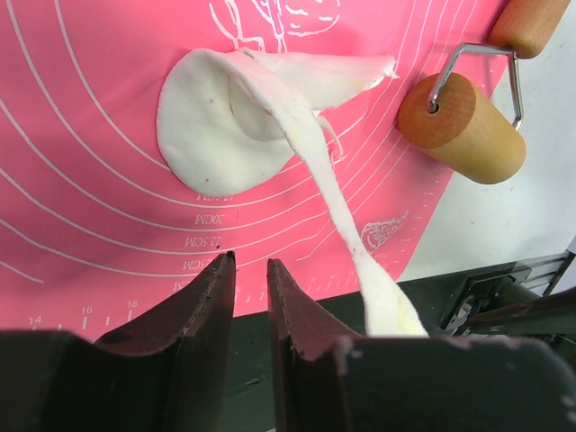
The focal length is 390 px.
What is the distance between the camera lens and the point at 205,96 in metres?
0.139

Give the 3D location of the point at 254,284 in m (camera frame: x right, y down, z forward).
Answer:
(-0.019, 0.038, 0.216)

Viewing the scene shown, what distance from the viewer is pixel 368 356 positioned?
3.2 centimetres

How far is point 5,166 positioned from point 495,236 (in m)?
0.434

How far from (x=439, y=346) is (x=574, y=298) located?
6.74 inches

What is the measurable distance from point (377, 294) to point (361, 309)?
0.182m

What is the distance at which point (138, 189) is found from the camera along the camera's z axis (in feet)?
0.477

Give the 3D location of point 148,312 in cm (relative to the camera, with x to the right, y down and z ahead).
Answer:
(-3.3, 2.3, 8.9)

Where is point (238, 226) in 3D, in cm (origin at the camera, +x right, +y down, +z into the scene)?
(-2.4, 0.5, 18.7)

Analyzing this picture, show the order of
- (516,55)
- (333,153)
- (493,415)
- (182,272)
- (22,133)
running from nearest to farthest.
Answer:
(493,415) → (22,133) → (182,272) → (333,153) → (516,55)

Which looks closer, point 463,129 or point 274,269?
point 274,269

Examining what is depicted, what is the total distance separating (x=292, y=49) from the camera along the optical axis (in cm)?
15.5

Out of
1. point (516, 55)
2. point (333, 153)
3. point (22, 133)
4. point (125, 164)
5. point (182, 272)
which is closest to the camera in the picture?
point (22, 133)

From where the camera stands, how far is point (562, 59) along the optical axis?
31.5 centimetres

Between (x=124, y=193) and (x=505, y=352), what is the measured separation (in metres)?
0.137

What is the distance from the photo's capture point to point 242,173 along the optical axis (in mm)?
166

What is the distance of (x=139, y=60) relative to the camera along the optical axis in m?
0.124

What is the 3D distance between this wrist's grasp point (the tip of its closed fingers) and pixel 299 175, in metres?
0.064

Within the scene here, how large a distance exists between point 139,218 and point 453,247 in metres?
0.300

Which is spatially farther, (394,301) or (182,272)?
(182,272)

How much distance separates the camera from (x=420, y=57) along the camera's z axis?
0.208 metres

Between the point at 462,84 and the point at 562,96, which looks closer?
the point at 462,84

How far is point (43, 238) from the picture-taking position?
5.18 inches

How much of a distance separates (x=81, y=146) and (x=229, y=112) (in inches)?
2.12

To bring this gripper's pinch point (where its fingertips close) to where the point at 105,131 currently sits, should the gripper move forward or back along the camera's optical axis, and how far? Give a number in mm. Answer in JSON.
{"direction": "back", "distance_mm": 21}

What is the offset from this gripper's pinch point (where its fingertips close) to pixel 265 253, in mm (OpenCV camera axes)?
(3, 1, 60)

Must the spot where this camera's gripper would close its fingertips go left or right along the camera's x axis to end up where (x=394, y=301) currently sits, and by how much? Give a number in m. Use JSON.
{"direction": "right", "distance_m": 0.052}
